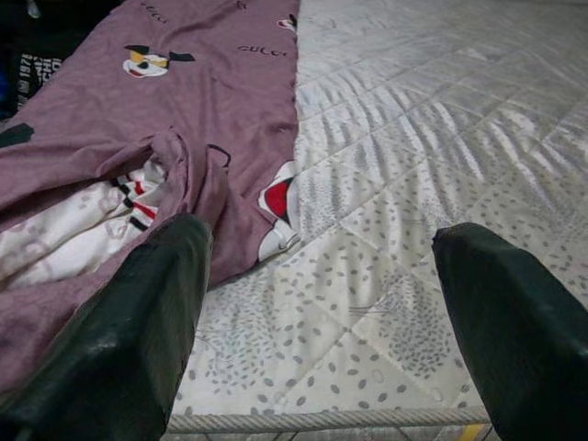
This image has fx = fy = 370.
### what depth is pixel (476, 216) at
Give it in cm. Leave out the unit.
45.6

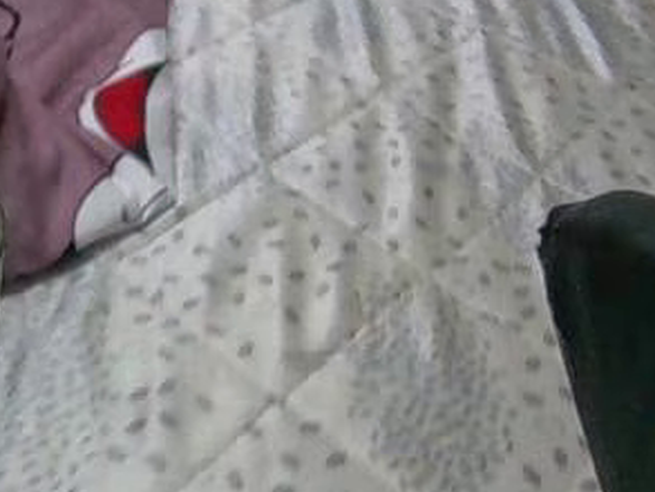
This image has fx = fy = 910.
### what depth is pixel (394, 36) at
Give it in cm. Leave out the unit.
55.4

